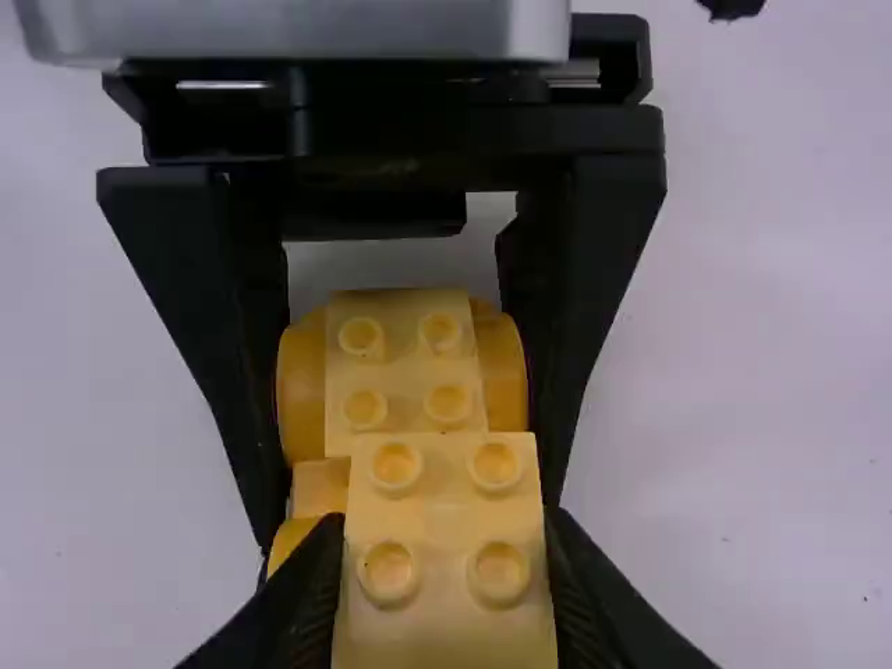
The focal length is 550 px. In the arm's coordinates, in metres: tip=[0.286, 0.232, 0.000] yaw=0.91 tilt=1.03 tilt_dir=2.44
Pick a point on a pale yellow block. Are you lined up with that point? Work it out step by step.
Pale yellow block: at (321, 481)
Going straight down, the gripper lands at: (451, 541)
Gap right in the image ≈ -0.026 m
Gap up in the image ≈ 0.014 m
Image right, in the arm's axes = (cos(yaw), sin(yaw)) = (cos(0.91), sin(0.91)) = (0.614, 0.790)
Image up, in the arm's axes = (-sin(yaw), cos(yaw)) = (-0.790, 0.614)
Move = gap right × image right + gap up × image up = -0.026 × (0.614, 0.790) + 0.014 × (-0.790, 0.614) = (-0.027, -0.012) m
Goal = tip + move = (0.286, 0.232) + (-0.027, -0.012) = (0.259, 0.220) m
Length of the move = √((-0.027)² + (-0.012)²) = 0.030 m
Lined up (within 0.02 m)? 0.030 ≥ 0.02, so no
